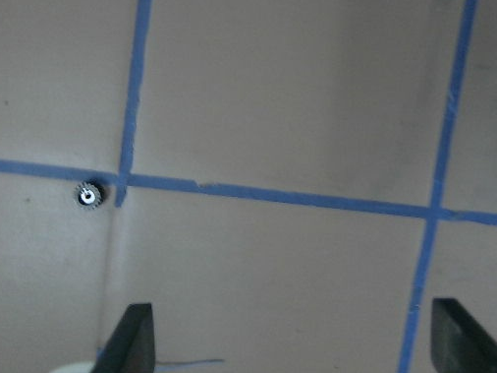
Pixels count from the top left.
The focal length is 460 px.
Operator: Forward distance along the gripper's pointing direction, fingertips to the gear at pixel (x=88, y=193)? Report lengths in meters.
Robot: approx. 0.187 meters
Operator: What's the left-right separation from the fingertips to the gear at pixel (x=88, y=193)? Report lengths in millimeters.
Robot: left: 140 millimeters
